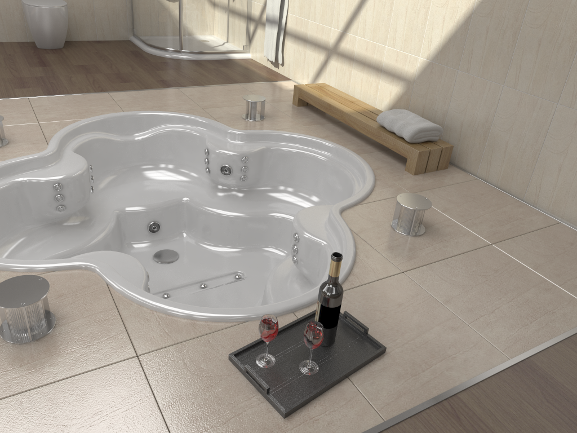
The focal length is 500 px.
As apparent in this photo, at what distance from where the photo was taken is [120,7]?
482 centimetres

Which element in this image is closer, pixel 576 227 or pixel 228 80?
pixel 576 227

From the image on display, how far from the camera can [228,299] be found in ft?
8.68

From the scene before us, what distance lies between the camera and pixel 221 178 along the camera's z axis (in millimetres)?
2969

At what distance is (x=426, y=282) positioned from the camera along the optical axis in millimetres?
1843

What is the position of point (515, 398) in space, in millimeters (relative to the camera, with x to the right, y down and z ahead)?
(633, 509, 1395)

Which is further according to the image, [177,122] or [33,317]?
[177,122]

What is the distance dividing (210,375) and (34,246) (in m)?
1.54

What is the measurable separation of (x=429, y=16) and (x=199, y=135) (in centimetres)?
151

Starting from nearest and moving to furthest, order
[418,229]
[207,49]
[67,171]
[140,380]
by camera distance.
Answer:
1. [140,380]
2. [418,229]
3. [67,171]
4. [207,49]

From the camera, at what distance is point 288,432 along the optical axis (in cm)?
124

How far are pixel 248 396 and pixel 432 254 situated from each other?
103 cm

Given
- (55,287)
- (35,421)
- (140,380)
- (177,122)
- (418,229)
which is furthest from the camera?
(177,122)

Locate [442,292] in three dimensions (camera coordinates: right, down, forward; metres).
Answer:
(0.55, 0.27, 1.79)

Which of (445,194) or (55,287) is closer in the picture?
(55,287)

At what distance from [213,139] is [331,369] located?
1920mm

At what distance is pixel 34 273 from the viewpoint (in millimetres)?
1687

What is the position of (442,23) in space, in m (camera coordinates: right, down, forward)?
(0.85, -1.07, 2.76)

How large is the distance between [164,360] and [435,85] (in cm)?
223

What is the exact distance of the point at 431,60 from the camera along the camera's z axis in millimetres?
2871

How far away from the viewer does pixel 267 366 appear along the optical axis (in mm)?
1403

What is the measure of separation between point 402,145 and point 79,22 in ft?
11.7

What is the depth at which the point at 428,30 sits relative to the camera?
2.85m
